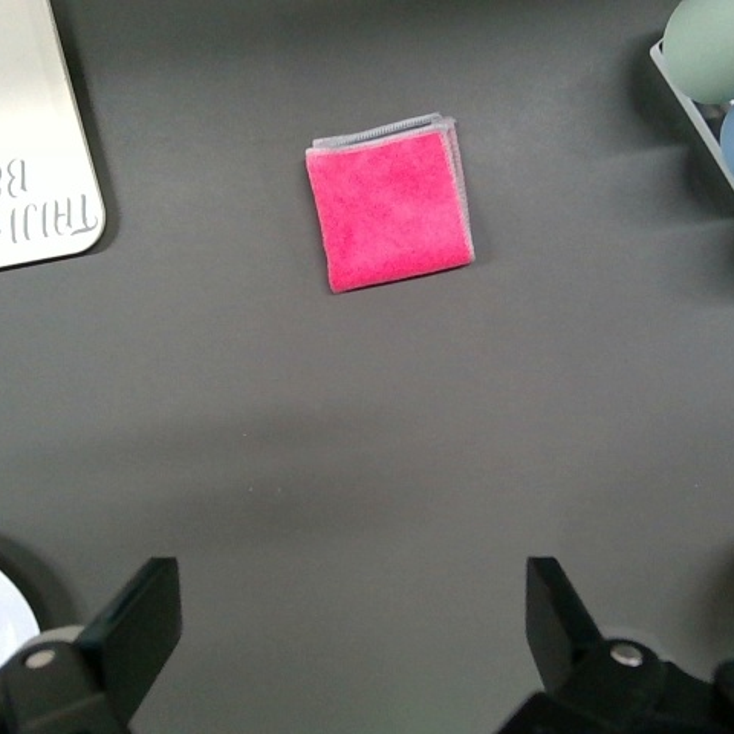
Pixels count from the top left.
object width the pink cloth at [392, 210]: 118 millimetres
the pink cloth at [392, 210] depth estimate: 470 millimetres
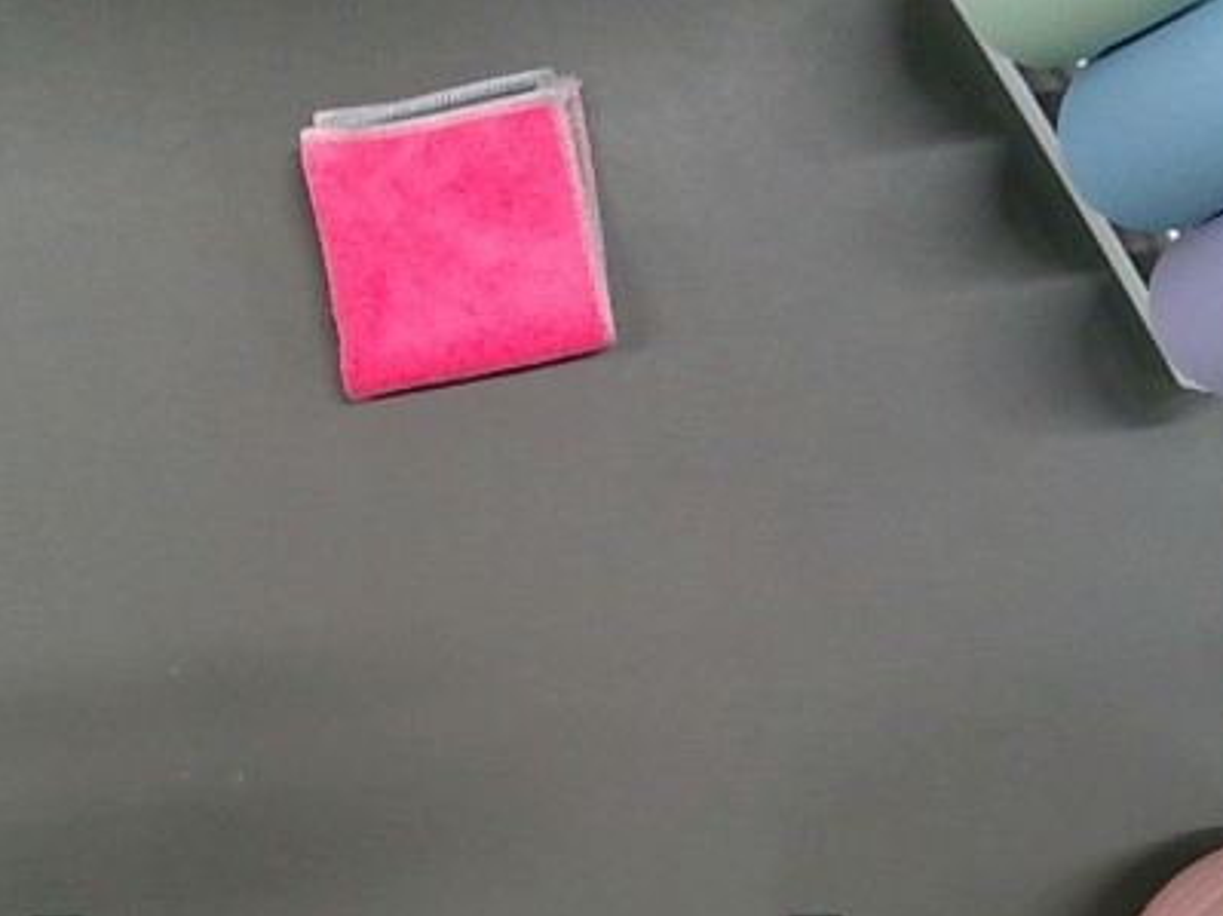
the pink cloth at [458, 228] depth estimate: 503 millimetres
